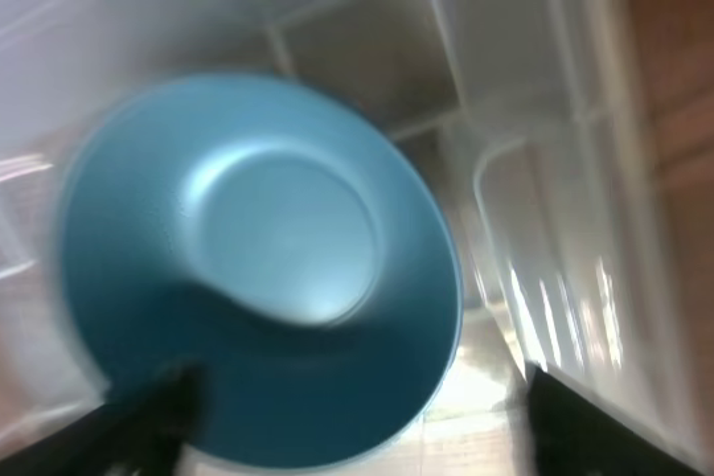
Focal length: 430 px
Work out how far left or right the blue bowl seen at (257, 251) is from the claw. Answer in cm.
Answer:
About 4.9 centimeters to the left, I think.
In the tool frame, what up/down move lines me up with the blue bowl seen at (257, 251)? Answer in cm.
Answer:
It's 2.5 centimeters down in the gripper's frame.
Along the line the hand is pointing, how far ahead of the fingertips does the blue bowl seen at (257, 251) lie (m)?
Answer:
About 0.119 meters, forward only.
